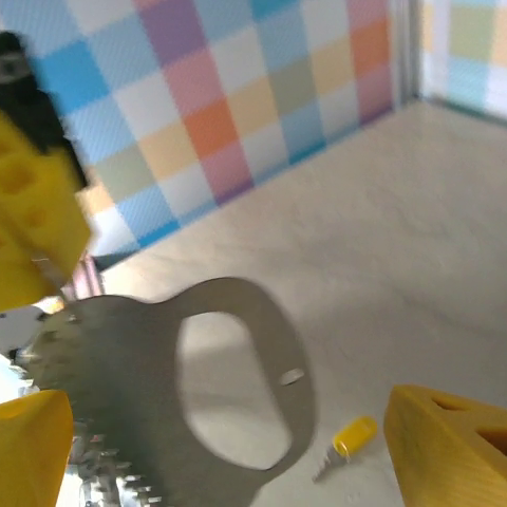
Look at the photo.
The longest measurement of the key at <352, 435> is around 7.4 cm.
